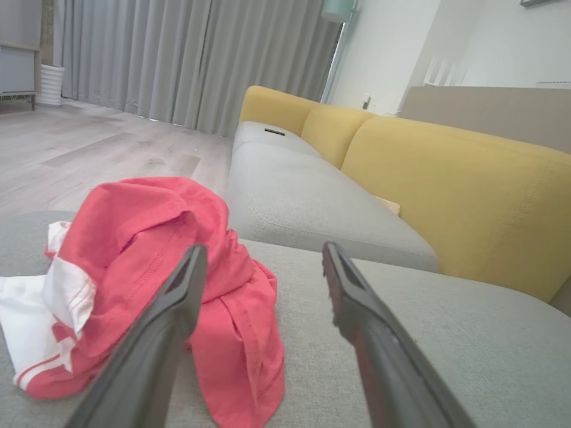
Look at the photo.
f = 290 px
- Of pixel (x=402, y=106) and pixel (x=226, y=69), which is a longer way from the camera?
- Pixel (x=226, y=69) is more distant.
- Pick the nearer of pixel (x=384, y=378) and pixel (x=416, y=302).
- The closer one is pixel (x=384, y=378).
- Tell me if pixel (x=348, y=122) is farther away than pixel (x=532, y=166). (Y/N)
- Y
